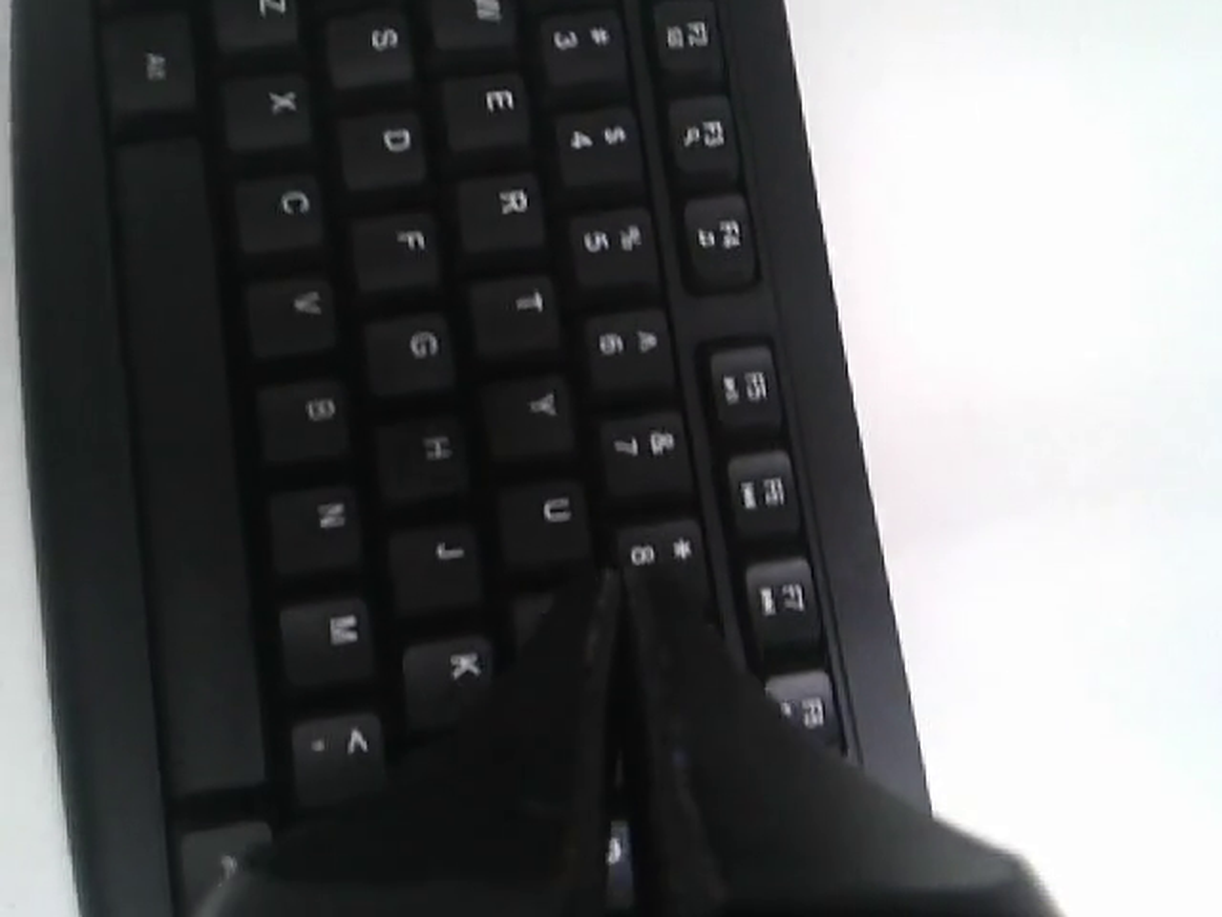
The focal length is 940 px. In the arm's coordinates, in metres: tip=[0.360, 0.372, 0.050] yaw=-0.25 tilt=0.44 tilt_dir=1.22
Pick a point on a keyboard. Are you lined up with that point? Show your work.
Keyboard: at (384, 344)
Spot straight below the gripper: (604, 641)
Error right in the image ≈ -0.038 m
Error up in the image ≈ 0.049 m
Image right, in the arm's axes = (cos(yaw), sin(yaw)) = (cos(-0.25), sin(-0.25)) = (0.969, -0.247)
Image up, in the arm's axes = (-sin(yaw), cos(yaw)) = (0.247, 0.969)
Move = error right * image right + error up * image up = -0.038 * (0.969, -0.247) + 0.049 * (0.247, 0.969) = (-0.025, 0.057) m
Target = tip + move = (0.360, 0.372) + (-0.025, 0.057) = (0.335, 0.429) m
Distance to move = sqrt((-0.025)^2 + 0.057^2) = 0.062 m
Lined up (within 0.02 m)? 0.062 >= 0.02, so no
